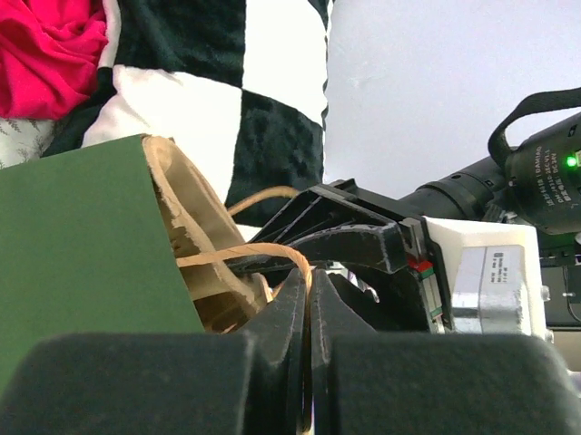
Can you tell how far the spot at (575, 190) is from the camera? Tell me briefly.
Roughly 166 millimetres from the viewpoint.
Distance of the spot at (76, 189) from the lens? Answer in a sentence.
It's 184 millimetres away.
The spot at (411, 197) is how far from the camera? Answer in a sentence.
The camera is 225 millimetres from the spot at (411, 197).
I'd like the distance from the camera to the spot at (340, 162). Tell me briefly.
About 911 millimetres from the camera.
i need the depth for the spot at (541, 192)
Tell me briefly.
Around 183 millimetres.
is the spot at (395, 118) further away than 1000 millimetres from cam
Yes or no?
No.
